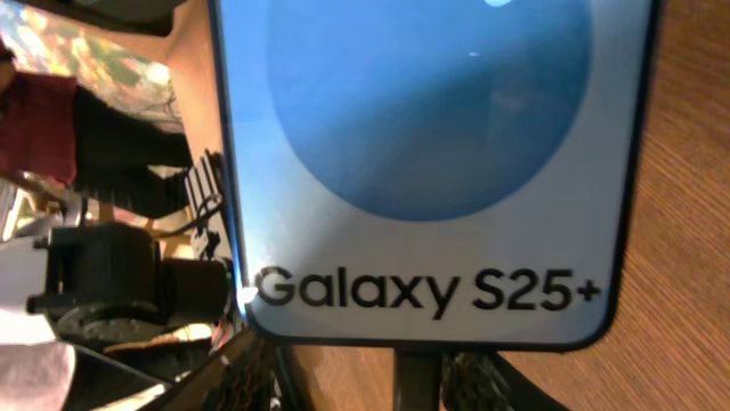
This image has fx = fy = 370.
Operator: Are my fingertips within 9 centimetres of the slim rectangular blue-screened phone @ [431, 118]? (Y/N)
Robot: Y
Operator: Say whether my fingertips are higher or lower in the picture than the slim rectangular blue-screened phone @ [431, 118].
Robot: lower
